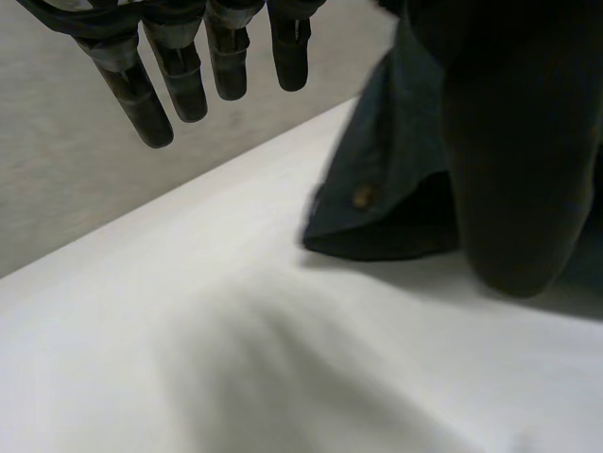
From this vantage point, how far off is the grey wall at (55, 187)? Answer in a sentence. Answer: By my estimate, the grey wall at (55, 187) is 60.4 cm from the camera.
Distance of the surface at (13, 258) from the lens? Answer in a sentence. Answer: In this image, the depth of the surface at (13, 258) is roughly 61.2 cm.
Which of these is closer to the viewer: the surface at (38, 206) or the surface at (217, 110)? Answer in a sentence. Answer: In the comparison between the surface at (38, 206) and the surface at (217, 110), the closer to the camera is the surface at (38, 206).
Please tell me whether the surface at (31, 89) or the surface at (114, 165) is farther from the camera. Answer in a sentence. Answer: Of the surface at (31, 89) and the surface at (114, 165), the one with the larger depth is the surface at (114, 165).
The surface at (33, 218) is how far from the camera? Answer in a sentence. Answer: The surface at (33, 218) lies at roughly 60.6 cm from the camera.
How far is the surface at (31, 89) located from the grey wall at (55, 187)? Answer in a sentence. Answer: In the real scene, the surface at (31, 89) and the grey wall at (55, 187) are separated by 15.1 cm, point to point.
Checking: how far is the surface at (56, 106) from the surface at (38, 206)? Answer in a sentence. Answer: A string stretched from the surface at (56, 106) to the surface at (38, 206) would measure 16.4 cm.
